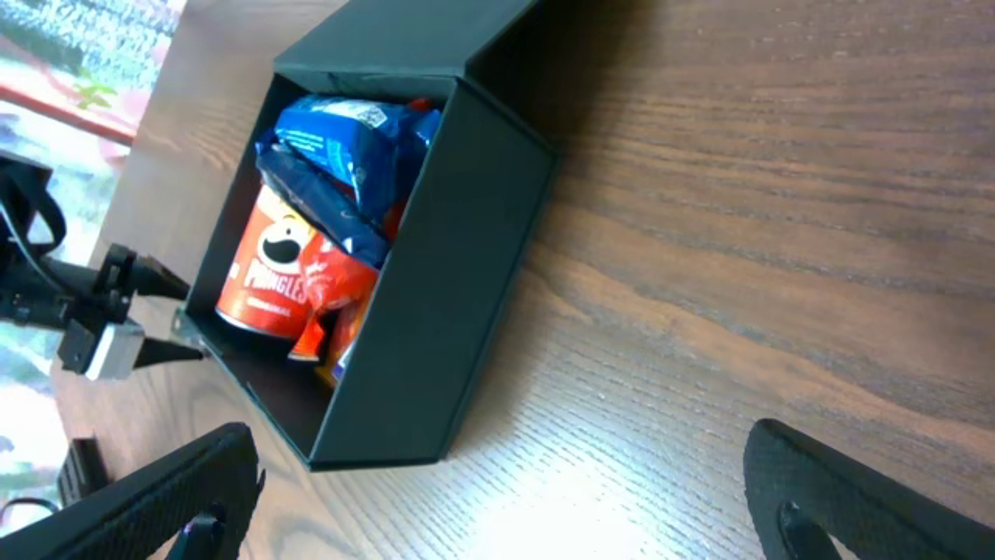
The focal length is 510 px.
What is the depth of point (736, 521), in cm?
18.1
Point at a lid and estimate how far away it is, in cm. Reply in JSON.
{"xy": [409, 38], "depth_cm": 25.8}
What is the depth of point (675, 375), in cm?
20.6
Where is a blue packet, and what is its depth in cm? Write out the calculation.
Pixel: (302, 185)
Endpoints: (306, 218), (335, 187)
Size in pixels = √((335 - 306)² + (218 - 187)²) = 42 px
Physical size ≈ 2.0 cm
Depth = focal length × physical size / size in pixels = 510 × 2.0 / 42 = 24.3 cm
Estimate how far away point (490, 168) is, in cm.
23.6
